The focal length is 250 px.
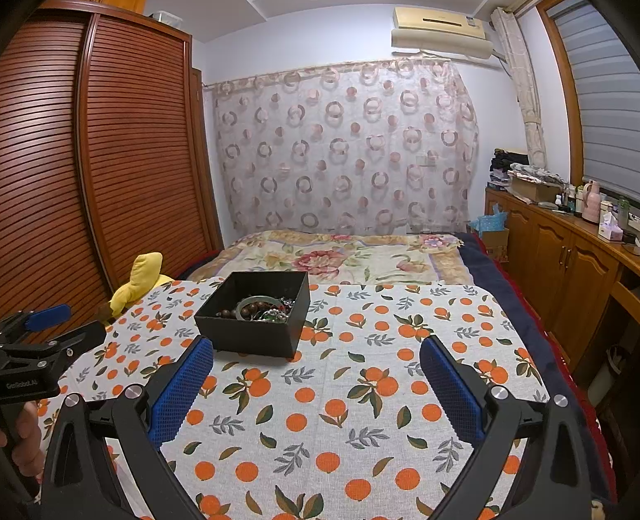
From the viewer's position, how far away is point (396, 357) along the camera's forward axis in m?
0.279

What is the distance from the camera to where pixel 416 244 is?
4.392 feet

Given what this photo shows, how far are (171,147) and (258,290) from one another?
3.606 feet

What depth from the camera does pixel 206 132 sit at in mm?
1988

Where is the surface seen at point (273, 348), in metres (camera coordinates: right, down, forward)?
(-0.056, 0.107, 0.291)

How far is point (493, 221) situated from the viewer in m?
1.541

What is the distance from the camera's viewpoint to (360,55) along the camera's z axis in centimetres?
161.8

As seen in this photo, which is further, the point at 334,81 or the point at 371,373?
the point at 334,81

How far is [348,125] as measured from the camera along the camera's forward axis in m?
1.886

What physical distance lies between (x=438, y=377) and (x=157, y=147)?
131.4cm

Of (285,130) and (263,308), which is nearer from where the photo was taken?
(263,308)

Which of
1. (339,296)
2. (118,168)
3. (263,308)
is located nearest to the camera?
(263,308)

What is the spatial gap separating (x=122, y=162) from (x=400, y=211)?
2007 mm

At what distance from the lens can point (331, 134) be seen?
1934 mm

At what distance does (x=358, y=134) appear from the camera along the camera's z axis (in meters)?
1.903

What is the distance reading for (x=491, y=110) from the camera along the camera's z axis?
1.543m

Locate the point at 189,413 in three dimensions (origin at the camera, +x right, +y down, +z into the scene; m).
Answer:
(-0.143, 0.167, 0.214)

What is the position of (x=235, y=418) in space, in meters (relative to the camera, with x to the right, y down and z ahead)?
(-0.086, 0.162, 0.213)

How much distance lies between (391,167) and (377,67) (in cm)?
90.3

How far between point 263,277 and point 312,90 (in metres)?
2.030

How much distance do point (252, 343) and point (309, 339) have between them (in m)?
0.077

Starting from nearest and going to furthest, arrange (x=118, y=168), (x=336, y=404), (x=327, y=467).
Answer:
(x=327, y=467)
(x=336, y=404)
(x=118, y=168)

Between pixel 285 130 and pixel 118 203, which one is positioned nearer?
pixel 118 203
